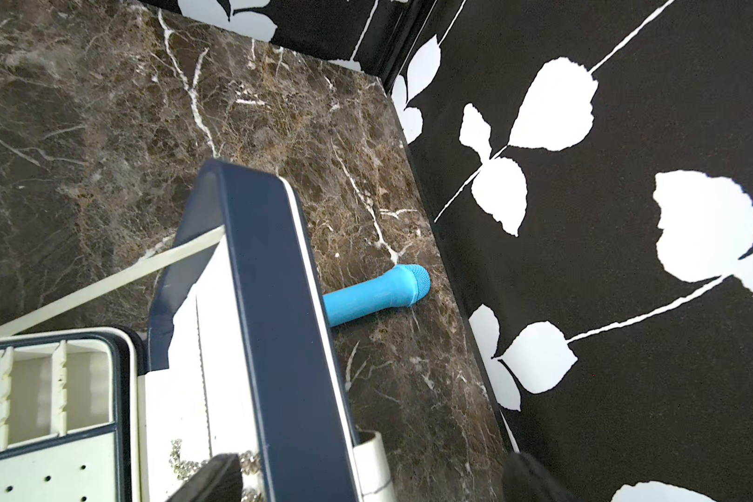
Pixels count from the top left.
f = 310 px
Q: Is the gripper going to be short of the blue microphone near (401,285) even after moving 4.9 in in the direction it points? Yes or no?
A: yes
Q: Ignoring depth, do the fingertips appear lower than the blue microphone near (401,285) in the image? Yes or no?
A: Yes.
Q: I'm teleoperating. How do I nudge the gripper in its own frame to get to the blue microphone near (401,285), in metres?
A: 0.036 m right, 0.070 m down and 0.257 m forward.
